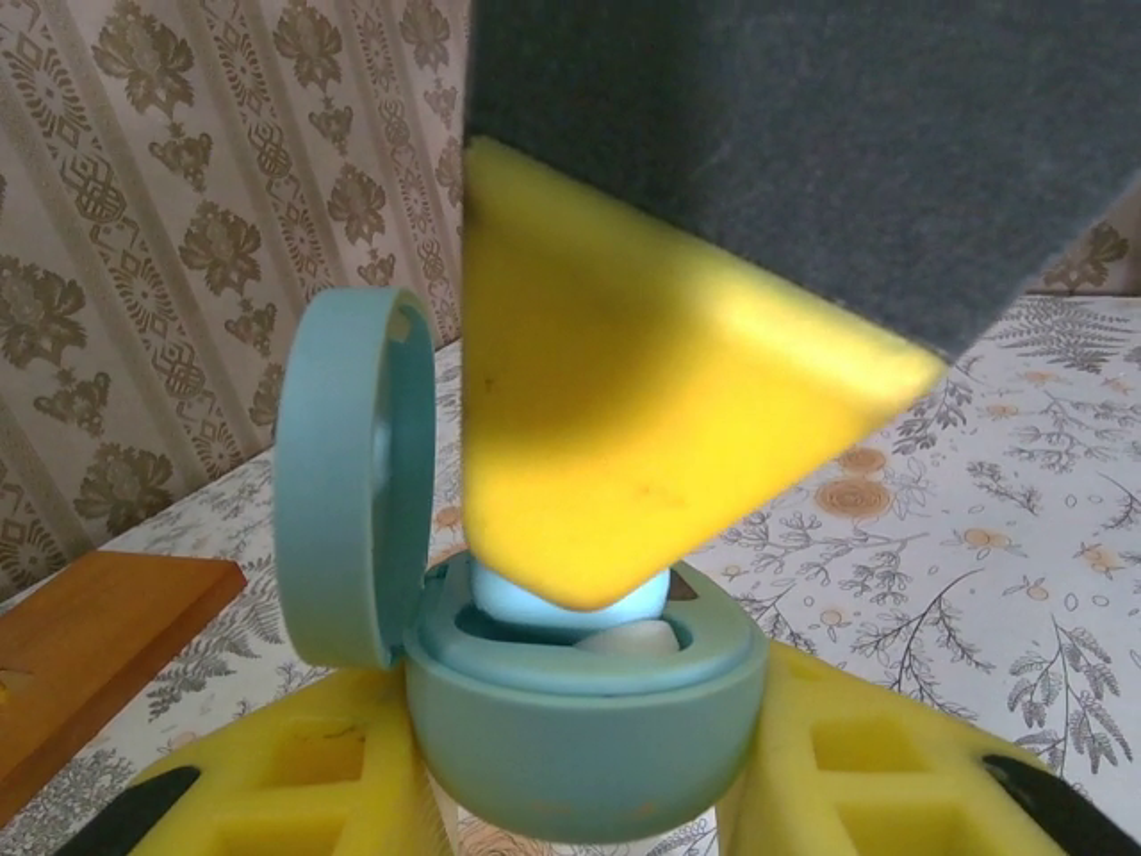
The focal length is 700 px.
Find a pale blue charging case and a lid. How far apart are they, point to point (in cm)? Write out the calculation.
Pale blue charging case: pixel (567, 744), depth ≈ 5.8 cm
Lid: pixel (353, 455), depth ≈ 5.5 cm
Offset across the image ≈ 3.0 cm
Depth offset = 5.8 − 5.5 = 0.3 cm
Straight-line distance = √(offset across the image² + depth offset²) = √(3.0² + 0.3²) = 3.0 cm
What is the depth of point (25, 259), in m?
0.442
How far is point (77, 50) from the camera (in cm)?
45.1
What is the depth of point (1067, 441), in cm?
39.9
